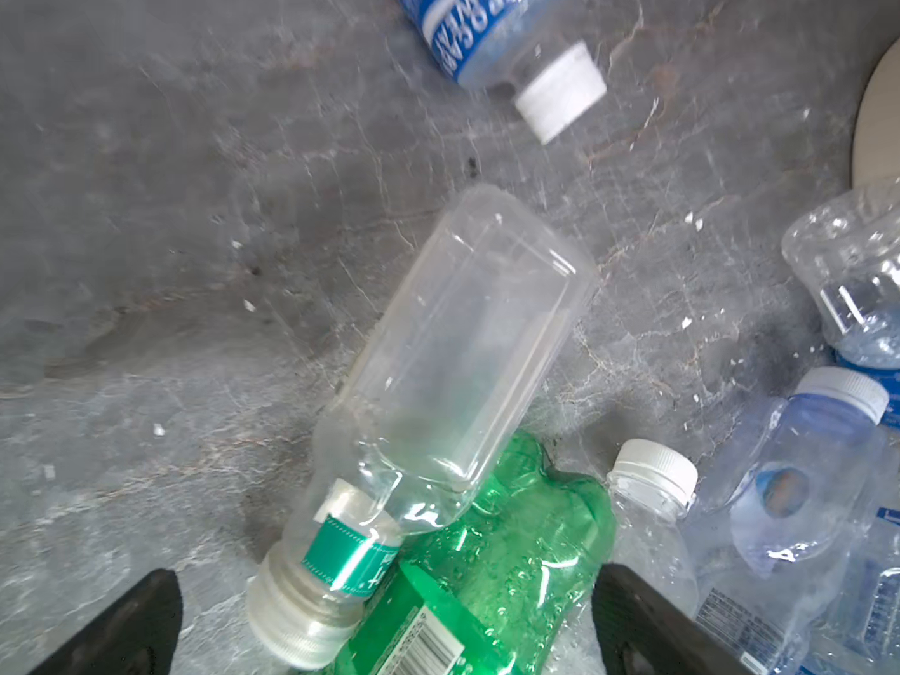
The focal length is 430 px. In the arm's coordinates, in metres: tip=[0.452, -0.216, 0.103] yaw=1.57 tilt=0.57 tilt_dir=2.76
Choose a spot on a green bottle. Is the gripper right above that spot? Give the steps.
Green bottle: pixel (438, 667)
Where the gripper would land: (351, 525)
Offset right in the picture ≈ 0.026 m
Offset up in the picture ≈ -0.039 m
Picture right, in the arm's axes = (cos(yaw), sin(yaw)) = (cos(1.57), sin(1.57)) = (0.001, 1.000)
Picture up, in the arm's axes = (-sin(yaw), cos(yaw)) = (-1.000, 0.001)
Move = offset right × picture right + offset up × picture up = 0.026 × (0.001, 1.000) + (-0.039) × (-1.000, 0.001) = (0.039, 0.026) m
New position = tip + move = (0.452, -0.216) + (0.039, 0.026) = (0.491, -0.190) m
Length of the move = √(0.039² + 0.026²) = 0.047 m
Lined up (within 0.02 m)? 0.047 ≥ 0.02, so no
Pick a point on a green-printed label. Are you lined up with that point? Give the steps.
Green-printed label: pixel (349, 561)
Where the gripper would land: (351, 525)
Offset right in the picture ≈ 0.000 m
Offset up in the picture ≈ -0.012 m
Picture right, in the arm's axes = (cos(yaw), sin(yaw)) = (cos(1.57), sin(1.57)) = (0.001, 1.000)
Picture up, in the arm's axes = (-sin(yaw), cos(yaw)) = (-1.000, 0.001)
Move = offset right × picture right + offset up × picture up = 0.000 × (0.001, 1.000) + (-0.012) × (-1.000, 0.001) = (0.012, 0.000) m
New position = tip + move = (0.452, -0.216) + (0.012, 0.000) = (0.464, -0.216) m
Length of the move = √(0.012² + 0.000²) = 0.012 m
Lined up (within 0.02 m)? 0.012 < 0.02, so yes
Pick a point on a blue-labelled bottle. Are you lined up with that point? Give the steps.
Blue-labelled bottle: pixel (493, 40)
Where the gripper would land: (351, 525)
Offset right in the picture ≈ 0.053 m
Offset up in the picture ≈ 0.163 m
Picture right, in the arm's axes = (cos(yaw), sin(yaw)) = (cos(1.57), sin(1.57)) = (0.001, 1.000)
Picture up, in the arm's axes = (-sin(yaw), cos(yaw)) = (-1.000, 0.001)
Move = offset right × picture right + offset up × picture up = 0.053 × (0.001, 1.000) + 0.163 × (-1.000, 0.001) = (-0.163, 0.053) m
New position = tip + move = (0.452, -0.216) + (-0.163, 0.053) = (0.289, -0.163) m
Length of the move = √((-0.163)² + 0.053²) = 0.171 m
Lined up (within 0.02 m)? 0.171 ≥ 0.02, so no
